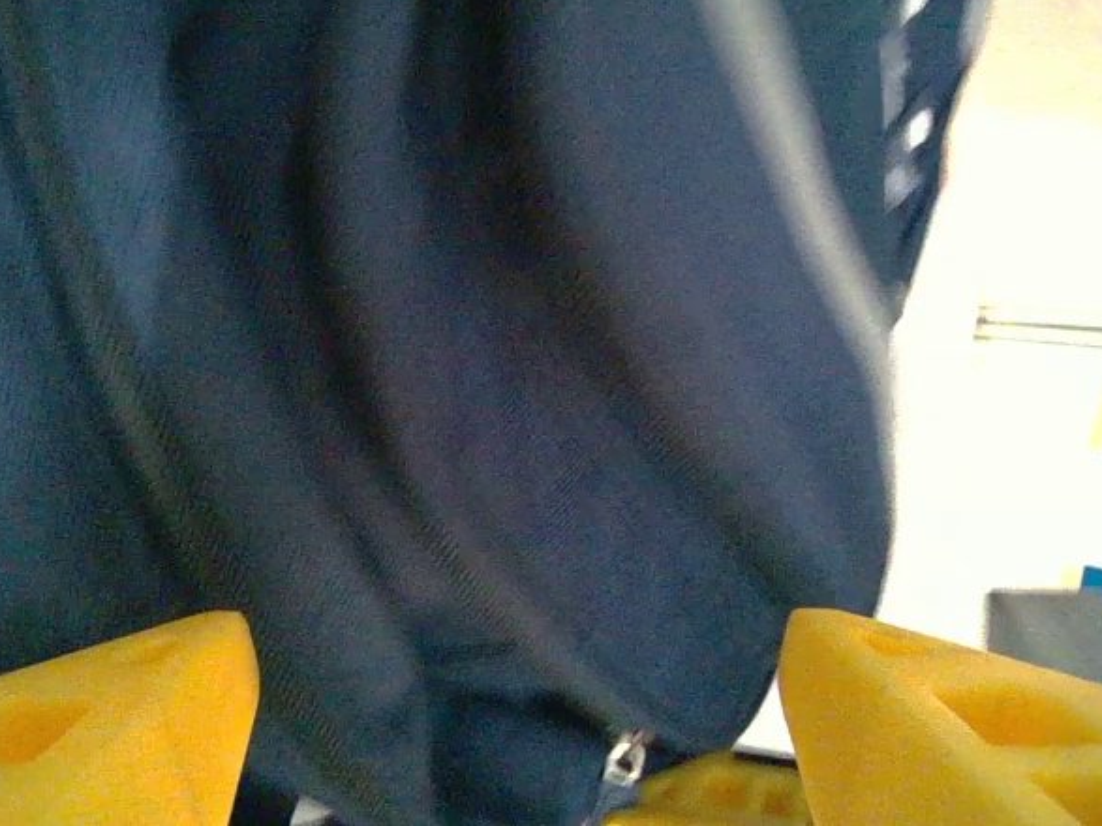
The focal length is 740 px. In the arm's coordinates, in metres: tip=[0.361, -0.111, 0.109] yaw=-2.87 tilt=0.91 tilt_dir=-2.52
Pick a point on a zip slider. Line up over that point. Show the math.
Zip slider: pixel (622, 757)
Going straight down, the gripper lands at: (132, 482)
Error right in the image: about 0.071 m
Error up in the image: about -0.071 m
Image right, in the arm's axes = (cos(yaw), sin(yaw)) = (cos(-2.87), sin(-2.87)) = (-0.963, -0.268)
Image up, in the arm's axes = (-sin(yaw), cos(yaw)) = (0.268, -0.963)
Move = error right * image right + error up * image up = 0.071 * (-0.963, -0.268) + (-0.071) * (0.268, -0.963) = (-0.087, 0.049) m
Target = tip + move = (0.361, -0.111) + (-0.087, 0.049) = (0.274, -0.062) m
Distance to move = sqrt((-0.087)^2 + 0.049^2) = 0.100 m
Lined up before the move (within 0.02 m)? 0.100 >= 0.02, so no
